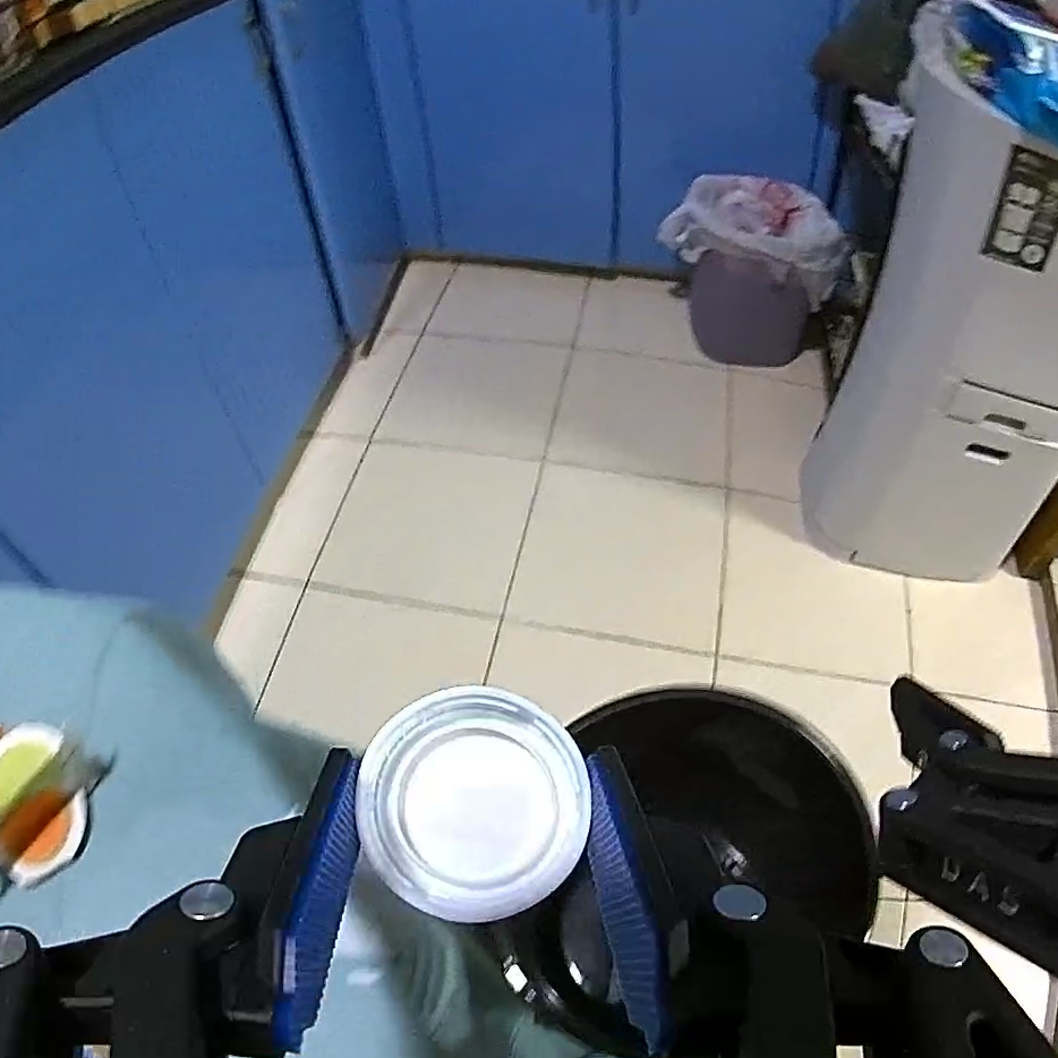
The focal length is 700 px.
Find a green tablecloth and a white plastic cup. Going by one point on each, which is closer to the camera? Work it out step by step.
Green tablecloth: pixel (42, 650), depth ≈ 28.6 cm
White plastic cup: pixel (471, 800), depth ≈ 11.9 cm
Comparison: 11.9 < 28.6
Answer: white plastic cup
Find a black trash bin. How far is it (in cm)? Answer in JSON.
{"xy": [791, 775], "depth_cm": 40.5}
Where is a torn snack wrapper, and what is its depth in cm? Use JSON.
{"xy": [22, 800], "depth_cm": 21.5}
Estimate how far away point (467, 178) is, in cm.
120.8
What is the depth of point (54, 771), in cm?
22.4
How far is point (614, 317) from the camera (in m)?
1.282
